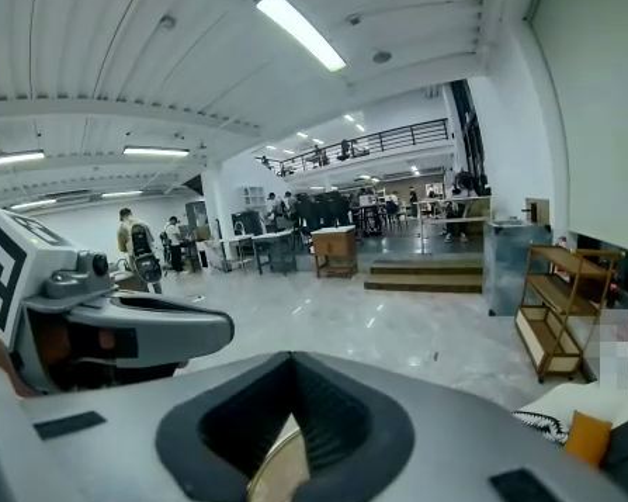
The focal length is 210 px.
Q1. Does the camera see the point at 319,173 from a shorter distance than the point at 469,80?
Options: No | Yes
A1. No

Q2. Which is farther from the spot the photo was taken from, the point at 214,173 or the point at 423,364?
Options: the point at 214,173 | the point at 423,364
A2. the point at 214,173

Q3. What is the distance between the camera and the point at 423,357?
Options: 1.3 metres | 6.3 metres | 2.9 metres | 0.6 metres
A3. 1.3 metres

